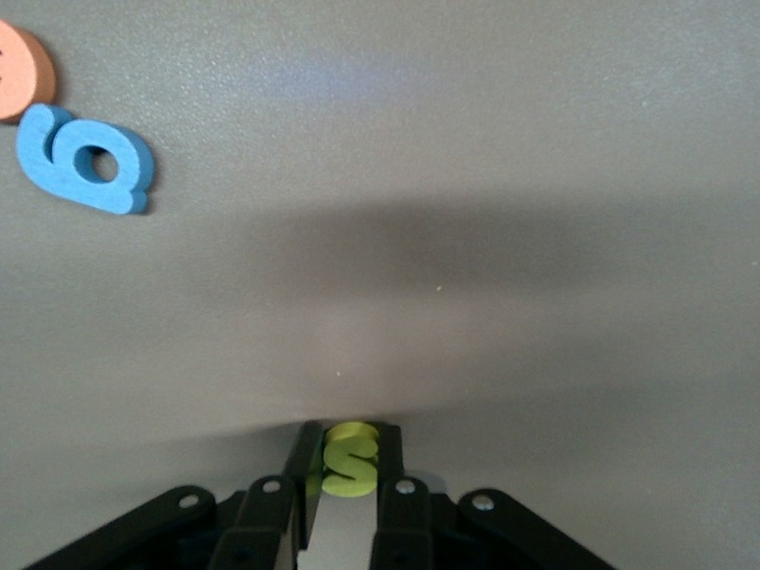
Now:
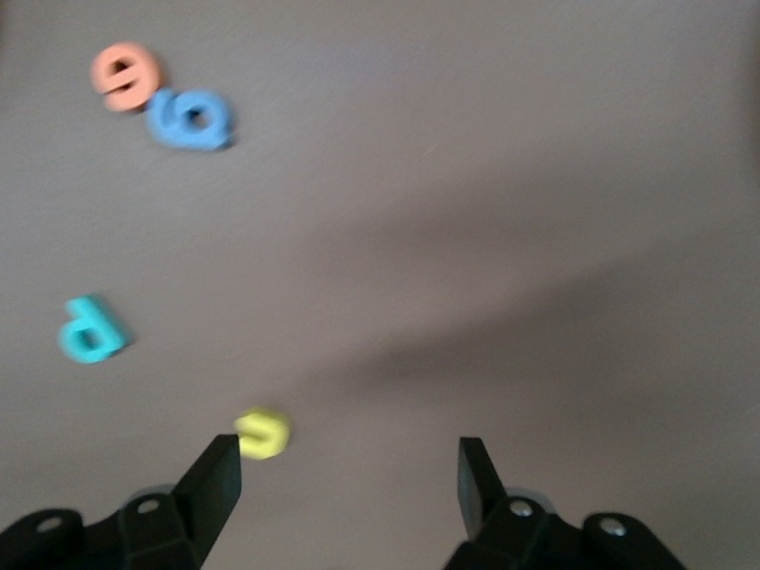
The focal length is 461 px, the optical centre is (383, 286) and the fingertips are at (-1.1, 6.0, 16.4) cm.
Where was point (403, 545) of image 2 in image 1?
out of view
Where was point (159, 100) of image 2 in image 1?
[41, 120]
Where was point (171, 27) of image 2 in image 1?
[84, 11]
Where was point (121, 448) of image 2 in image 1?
out of view
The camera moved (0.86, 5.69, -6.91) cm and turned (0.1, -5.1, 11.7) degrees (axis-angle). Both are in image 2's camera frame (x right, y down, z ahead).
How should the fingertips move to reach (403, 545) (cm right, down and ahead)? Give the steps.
Match in image 1: out of view, so can't triangulate
Depth ≈ 26.9 cm
Right of the camera ≈ 1.2 cm
Down from the camera ≈ 15.3 cm
From the fingertips = (right, down, depth) - fingertips = (1.2, 15.3, 26.9) - (-1.1, 6.0, 16.4) = (2.3, 9.3, 10.5) cm
Between the fingers? no
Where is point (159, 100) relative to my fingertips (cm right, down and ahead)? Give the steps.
Match in image 1: (41, 120)
Lens distortion: small
Corrected for the turn = (41, 120) rotated by (-0.1, 5.1, -11.7) degrees = (77, 195)
Shift in y = 195 - 100 = 95 px
Pixels from centre = 195 - 286 = -91 px
Depth = (focal length * move down - pixels from centre * move ahead) / shift = (461 * 5.69 - (-91) * (-6.91)) / 95 = (2623.09 - 628.81) / 95 = 1994.28 / 95 = 21.0 cm
Right of the camera ≈ -10.2 cm
Down from the camera ≈ -8.6 cm
From the fingertips = (right, down, depth) - fingertips = (-10.2, -8.6, 21.0) - (-1.1, 6.0, 16.4) = (-9.1, -14.6, 4.6) cm
Between the fingers? no
